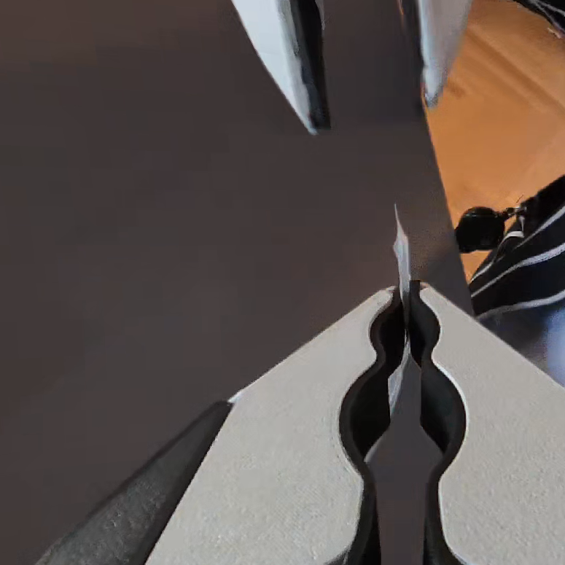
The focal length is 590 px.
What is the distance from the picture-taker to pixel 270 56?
126mm

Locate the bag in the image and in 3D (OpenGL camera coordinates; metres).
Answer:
(399, 250), at (0.032, 0.008, -0.151)

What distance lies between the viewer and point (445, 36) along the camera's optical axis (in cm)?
11.4

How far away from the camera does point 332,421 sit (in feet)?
0.30

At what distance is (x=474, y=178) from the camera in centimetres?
184.9
